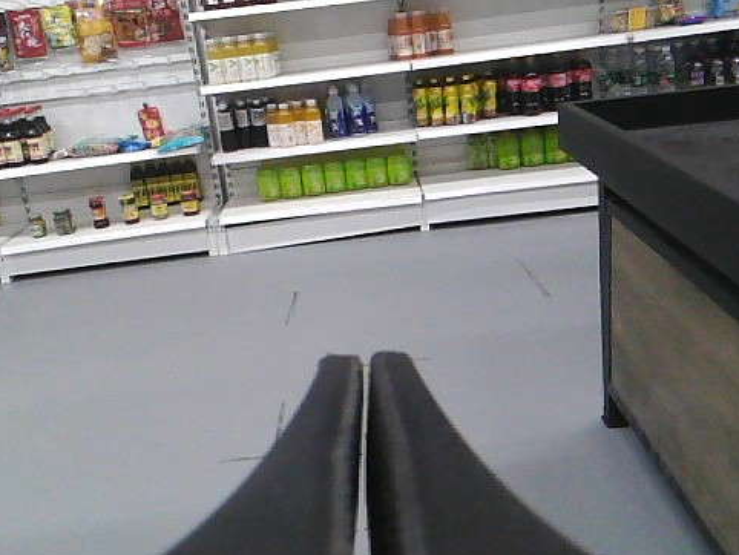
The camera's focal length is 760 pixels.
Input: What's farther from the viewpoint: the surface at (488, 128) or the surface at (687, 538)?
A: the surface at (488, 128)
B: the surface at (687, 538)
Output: A
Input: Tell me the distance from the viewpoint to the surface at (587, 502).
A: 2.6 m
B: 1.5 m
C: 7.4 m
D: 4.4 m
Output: B
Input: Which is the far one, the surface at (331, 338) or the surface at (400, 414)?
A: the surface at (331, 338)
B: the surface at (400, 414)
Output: A
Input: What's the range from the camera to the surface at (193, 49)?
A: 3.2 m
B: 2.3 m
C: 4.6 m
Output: A
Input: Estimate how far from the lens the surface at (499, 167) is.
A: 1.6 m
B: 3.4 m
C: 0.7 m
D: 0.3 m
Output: B
